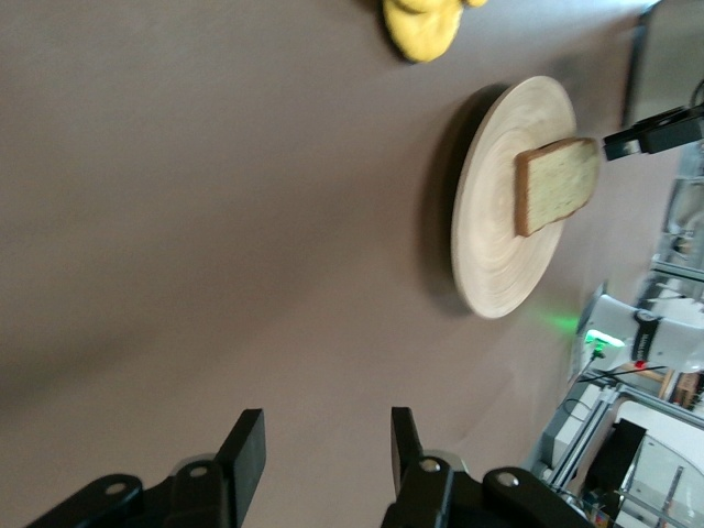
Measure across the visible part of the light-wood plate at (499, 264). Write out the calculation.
Physical size ≈ 29.3 cm
Edges: (494, 317), (527, 80)
Apparent size = √((527 − 494)² + (317 − 80)²) = 239 px
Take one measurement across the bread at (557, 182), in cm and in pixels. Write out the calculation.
Physical size ≈ 11.0 cm
Edges: (557, 142), (557, 220)
Apparent size = 220 − 142 = 78 px
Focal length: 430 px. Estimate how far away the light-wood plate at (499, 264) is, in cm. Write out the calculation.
Distance = focal length × physical size ÷ apparent size = 430 × 29.3 ÷ 239 = 52.7 cm
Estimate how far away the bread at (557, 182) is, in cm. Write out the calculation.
Distance = focal length × physical size ÷ apparent size = 430 × 11.0 ÷ 78 = 60.6 cm
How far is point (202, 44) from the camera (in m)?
0.255
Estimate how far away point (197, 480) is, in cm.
11.1
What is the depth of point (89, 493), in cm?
10.5
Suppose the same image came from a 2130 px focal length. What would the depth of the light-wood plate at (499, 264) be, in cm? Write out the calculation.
Distance = focal length × physical size ÷ apparent size = 2130 × 29.3 ÷ 239 = 261.1 cm
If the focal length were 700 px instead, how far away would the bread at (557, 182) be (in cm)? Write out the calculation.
Distance = focal length × physical size ÷ apparent size = 700 × 11.0 ÷ 78 = 98.7 cm
